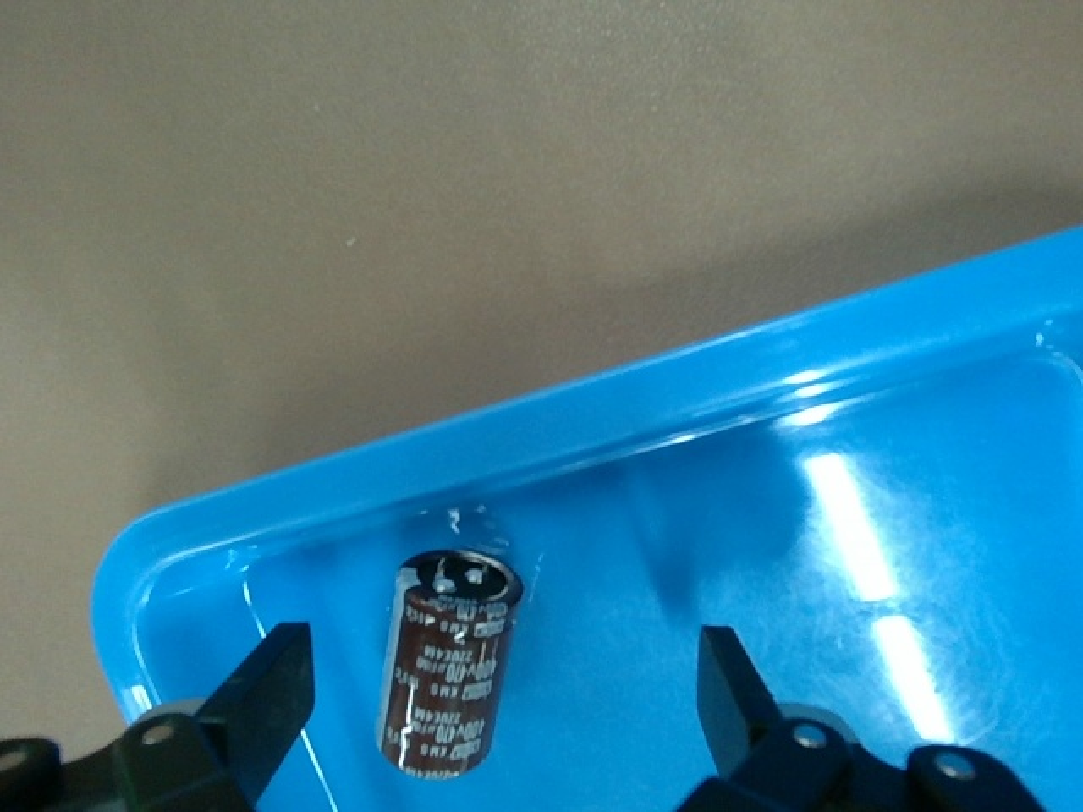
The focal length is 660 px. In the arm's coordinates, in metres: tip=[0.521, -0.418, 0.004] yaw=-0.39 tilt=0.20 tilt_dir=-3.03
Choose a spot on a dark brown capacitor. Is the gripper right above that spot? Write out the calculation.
Dark brown capacitor: at (457, 596)
Spot straight below the gripper: (505, 661)
Offset right in the picture ≈ -0.006 m
Offset up in the picture ≈ 0.025 m
Picture right, in the arm's axes = (cos(yaw), sin(yaw)) = (cos(-0.39), sin(-0.39)) = (0.925, -0.380)
Picture up, in the arm's axes = (-sin(yaw), cos(yaw)) = (0.380, 0.925)
Move = offset right × picture right + offset up × picture up = -0.006 × (0.925, -0.380) + 0.025 × (0.380, 0.925) = (0.004, 0.025) m
Target = tip + move = (0.521, -0.418) + (0.004, 0.025) = (0.525, -0.393) m
Length of the move = √(0.004² + 0.025²) = 0.025 m
Lined up (within 0.02 m)? 0.025 ≥ 0.02, so no
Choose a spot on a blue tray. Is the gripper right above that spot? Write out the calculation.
Blue tray: at (843, 481)
Spot straight below the gripper: (505, 661)
Offset right in the picture ≈ 0.079 m
Offset up in the picture ≈ 0.048 m
Picture right, in the arm's axes = (cos(yaw), sin(yaw)) = (cos(-0.39), sin(-0.39)) = (0.925, -0.380)
Picture up, in the arm's axes = (-sin(yaw), cos(yaw)) = (0.380, 0.925)
Move = offset right × picture right + offset up × picture up = 0.079 × (0.925, -0.380) + 0.048 × (0.380, 0.925) = (0.091, 0.014) m
Target = tip + move = (0.521, -0.418) + (0.091, 0.014) = (0.612, -0.404) m
Length of the move = √(0.091² + 0.014²) = 0.092 m
Lined up (within 0.02 m)? 0.092 ≥ 0.02, so no
